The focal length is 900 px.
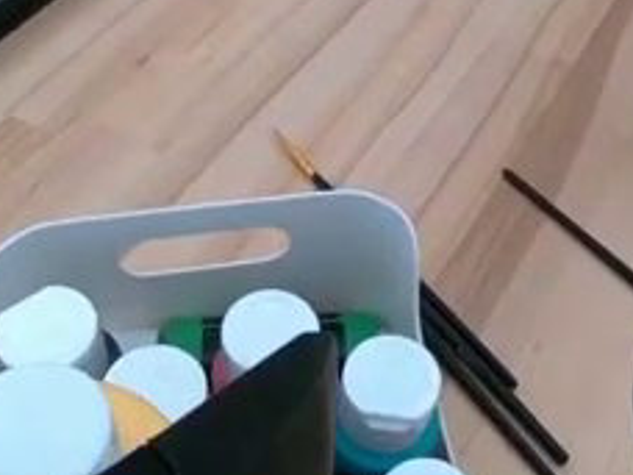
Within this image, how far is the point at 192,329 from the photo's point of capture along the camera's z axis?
323mm

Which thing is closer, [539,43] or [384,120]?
[384,120]

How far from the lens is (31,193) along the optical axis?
404 millimetres

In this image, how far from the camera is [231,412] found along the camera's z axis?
84 millimetres

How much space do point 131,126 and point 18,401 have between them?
278 millimetres

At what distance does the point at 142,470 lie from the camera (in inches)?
2.88

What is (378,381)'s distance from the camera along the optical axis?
24.2cm

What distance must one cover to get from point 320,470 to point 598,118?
39.2cm

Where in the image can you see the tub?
[195, 251]

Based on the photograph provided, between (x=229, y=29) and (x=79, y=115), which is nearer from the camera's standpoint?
(x=79, y=115)

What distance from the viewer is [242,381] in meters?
0.09

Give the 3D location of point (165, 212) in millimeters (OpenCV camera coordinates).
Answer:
(-48, -8, 299)

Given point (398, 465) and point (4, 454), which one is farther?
point (398, 465)

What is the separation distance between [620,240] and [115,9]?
28.1 centimetres

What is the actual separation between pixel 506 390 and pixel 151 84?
0.23m

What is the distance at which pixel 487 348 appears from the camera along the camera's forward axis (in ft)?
1.19

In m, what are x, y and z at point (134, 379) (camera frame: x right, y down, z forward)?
(-0.047, 0.037, 0.244)

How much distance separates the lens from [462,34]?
0.48 meters
